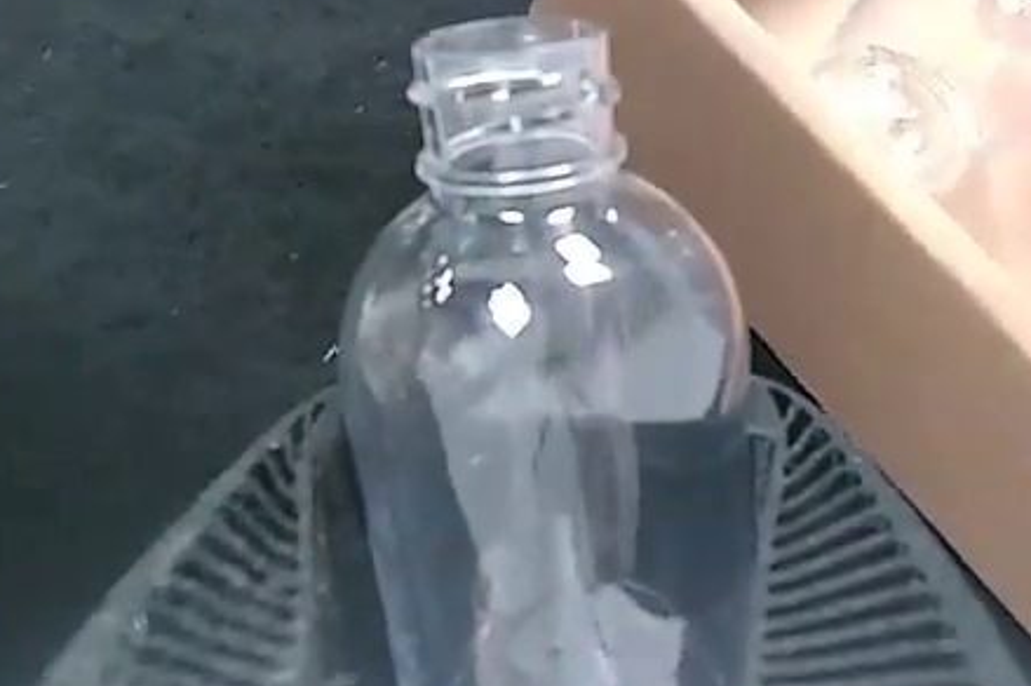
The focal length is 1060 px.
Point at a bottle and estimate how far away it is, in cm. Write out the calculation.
Position in the image: (546, 379)
Edge pixels: (350, 443), (747, 410)
Apparent span = √((747 - 350)² + (443 - 410)²) = 398 px
Real span ≈ 5.1 cm
Distance = focal length × real span / apparent span = 1060 × 5.1 / 398 = 13.6 cm
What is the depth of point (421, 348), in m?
0.126
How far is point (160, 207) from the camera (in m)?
0.183
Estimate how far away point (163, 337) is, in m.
0.174
